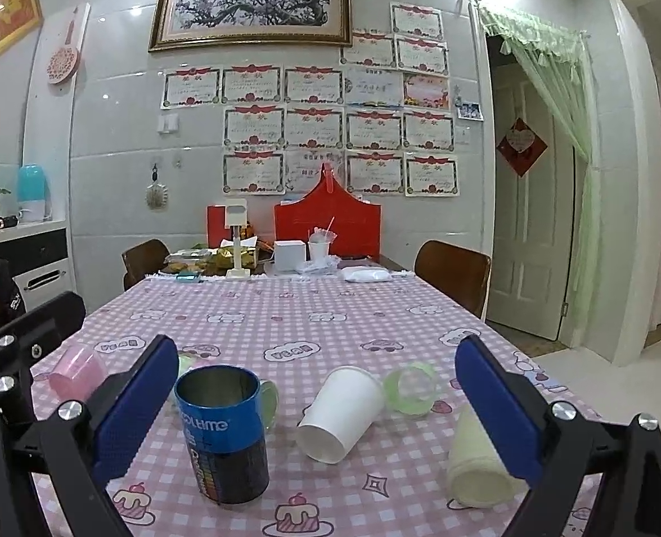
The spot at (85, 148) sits 4 ft from the camera.
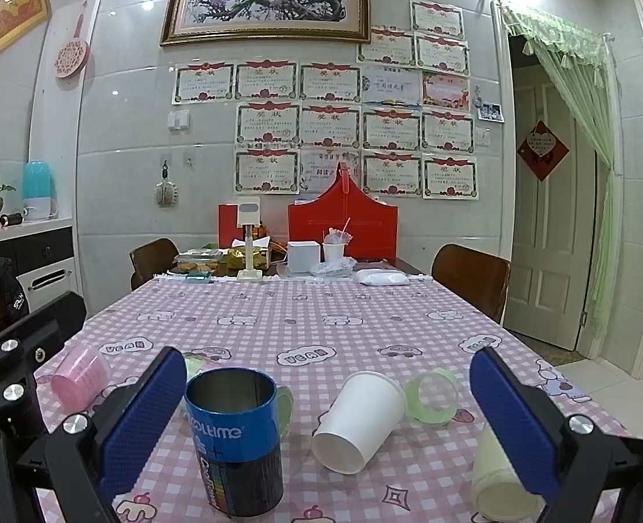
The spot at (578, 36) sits 4 ft from the camera.
